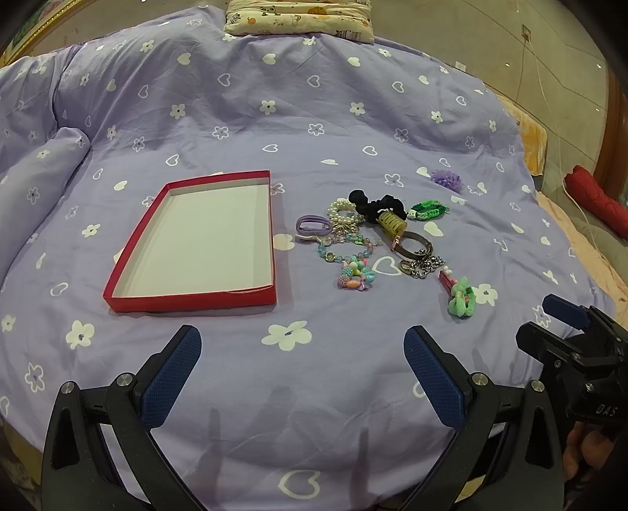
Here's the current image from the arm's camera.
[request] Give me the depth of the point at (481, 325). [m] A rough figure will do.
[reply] 0.21 metres
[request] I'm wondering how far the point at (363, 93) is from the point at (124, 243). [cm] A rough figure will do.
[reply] 67 centimetres
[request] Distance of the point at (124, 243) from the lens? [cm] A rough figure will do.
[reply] 31 centimetres
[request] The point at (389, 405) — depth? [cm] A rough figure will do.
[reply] 16 centimetres
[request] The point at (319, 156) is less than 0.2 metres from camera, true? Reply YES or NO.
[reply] NO
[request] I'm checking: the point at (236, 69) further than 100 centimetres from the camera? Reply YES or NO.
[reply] NO
